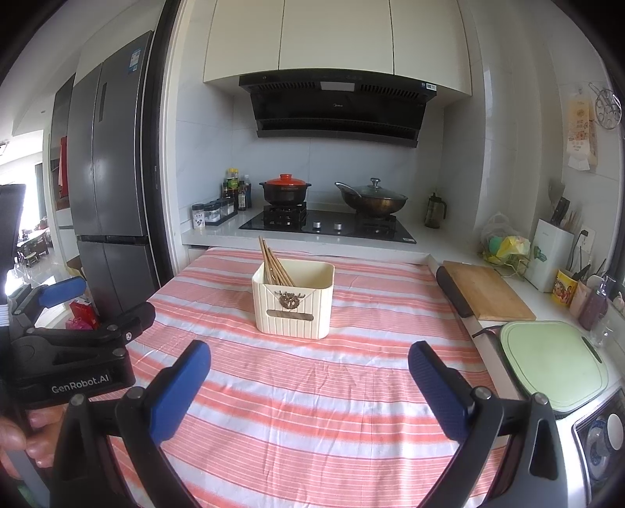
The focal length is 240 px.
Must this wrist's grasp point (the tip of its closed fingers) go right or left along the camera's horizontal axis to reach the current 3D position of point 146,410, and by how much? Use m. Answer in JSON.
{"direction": "left", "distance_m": 0.058}

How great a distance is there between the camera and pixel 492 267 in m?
0.731

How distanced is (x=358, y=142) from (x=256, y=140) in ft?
1.958

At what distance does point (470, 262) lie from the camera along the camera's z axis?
0.768 metres

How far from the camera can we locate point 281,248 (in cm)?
90.2

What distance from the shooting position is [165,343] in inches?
17.38

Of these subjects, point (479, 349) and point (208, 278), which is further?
point (208, 278)

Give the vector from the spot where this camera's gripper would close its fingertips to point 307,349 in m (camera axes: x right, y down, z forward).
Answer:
(-0.003, 0.125, 0.339)

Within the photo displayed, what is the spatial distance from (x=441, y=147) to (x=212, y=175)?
1.313 m

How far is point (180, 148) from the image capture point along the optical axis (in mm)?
813

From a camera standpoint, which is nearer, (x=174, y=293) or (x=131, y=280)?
(x=174, y=293)

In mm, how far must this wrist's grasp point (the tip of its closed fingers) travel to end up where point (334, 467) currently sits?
265

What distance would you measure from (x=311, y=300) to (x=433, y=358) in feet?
1.188

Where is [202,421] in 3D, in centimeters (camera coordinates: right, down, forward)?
(-16.6, 23.9, 29.7)

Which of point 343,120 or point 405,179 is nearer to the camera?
point 343,120

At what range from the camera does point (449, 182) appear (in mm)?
1059

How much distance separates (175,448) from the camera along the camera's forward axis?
0.242 m

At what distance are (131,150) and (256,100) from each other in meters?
0.661

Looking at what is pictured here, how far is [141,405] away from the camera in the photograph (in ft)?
0.199

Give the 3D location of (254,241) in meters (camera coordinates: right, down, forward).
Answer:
(-0.206, -0.111, 0.905)

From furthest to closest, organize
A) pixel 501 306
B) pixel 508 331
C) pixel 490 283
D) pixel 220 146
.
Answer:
pixel 220 146 > pixel 490 283 > pixel 501 306 > pixel 508 331

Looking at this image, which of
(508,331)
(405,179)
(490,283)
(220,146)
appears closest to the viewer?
(508,331)

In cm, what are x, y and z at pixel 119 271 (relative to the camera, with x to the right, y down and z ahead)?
(-105.4, 0.7, 103.8)

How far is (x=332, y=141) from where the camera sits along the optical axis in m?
1.221

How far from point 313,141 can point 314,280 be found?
101.2 centimetres

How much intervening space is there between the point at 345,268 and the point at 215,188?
0.860 m

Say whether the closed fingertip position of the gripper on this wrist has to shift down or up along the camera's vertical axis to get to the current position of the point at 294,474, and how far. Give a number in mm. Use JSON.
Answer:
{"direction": "down", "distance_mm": 238}
